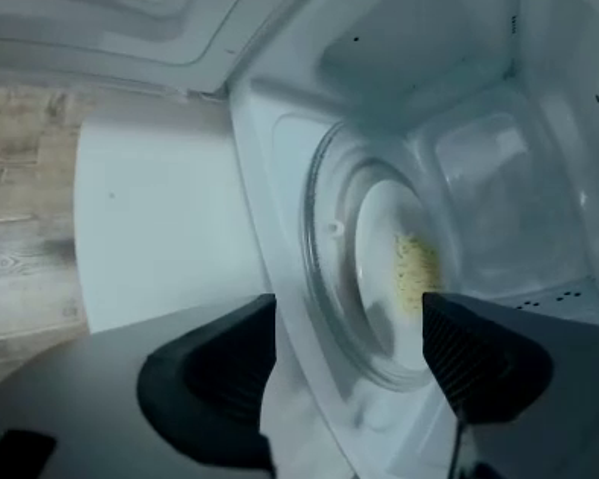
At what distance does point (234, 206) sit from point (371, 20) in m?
0.16

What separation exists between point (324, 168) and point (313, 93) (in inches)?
2.37

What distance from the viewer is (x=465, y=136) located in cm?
24.2

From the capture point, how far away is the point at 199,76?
0.12 meters

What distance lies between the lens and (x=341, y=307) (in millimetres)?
138

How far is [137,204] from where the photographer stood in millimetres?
124

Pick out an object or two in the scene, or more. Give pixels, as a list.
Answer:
- glass turntable (320, 198)
- white plate (379, 256)

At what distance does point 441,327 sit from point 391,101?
23.1cm

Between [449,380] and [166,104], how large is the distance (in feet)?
0.69

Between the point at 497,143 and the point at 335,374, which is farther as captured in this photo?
the point at 497,143

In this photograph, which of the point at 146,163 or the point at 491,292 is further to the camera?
the point at 491,292

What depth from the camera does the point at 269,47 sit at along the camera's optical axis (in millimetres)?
102

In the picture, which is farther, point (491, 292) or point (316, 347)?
point (491, 292)

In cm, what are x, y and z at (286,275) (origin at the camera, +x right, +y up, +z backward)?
(-0.7, -2.0, -13.1)

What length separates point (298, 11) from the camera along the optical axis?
8.0 cm

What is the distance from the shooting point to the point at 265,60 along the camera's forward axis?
11.0 cm

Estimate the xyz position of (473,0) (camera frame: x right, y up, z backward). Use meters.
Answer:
(0.115, 0.162, -0.073)

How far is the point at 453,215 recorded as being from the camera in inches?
11.22
